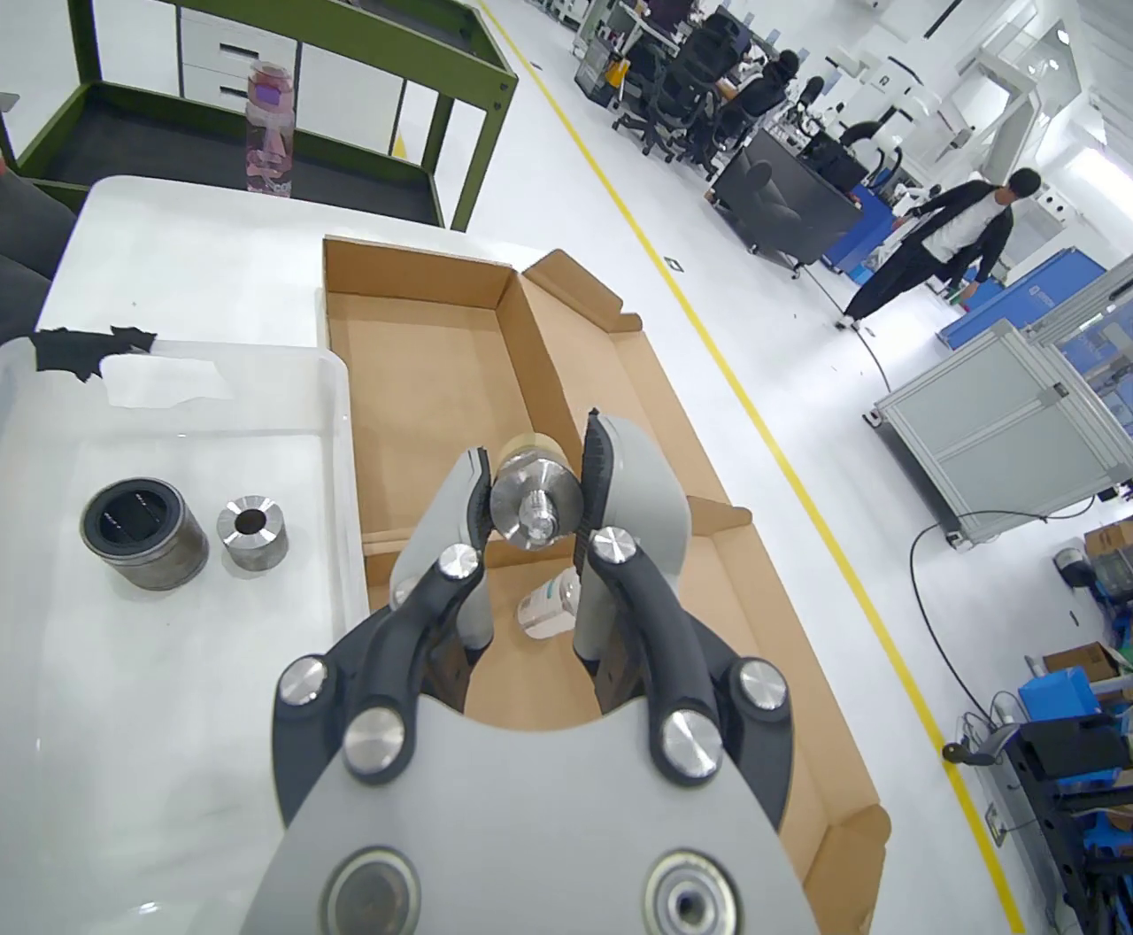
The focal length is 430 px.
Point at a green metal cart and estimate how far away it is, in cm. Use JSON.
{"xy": [108, 127], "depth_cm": 66.4}
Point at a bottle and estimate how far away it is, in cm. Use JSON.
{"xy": [269, 108], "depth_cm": 62.8}
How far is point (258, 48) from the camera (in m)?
1.239
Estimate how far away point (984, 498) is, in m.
2.052
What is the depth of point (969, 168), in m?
4.559
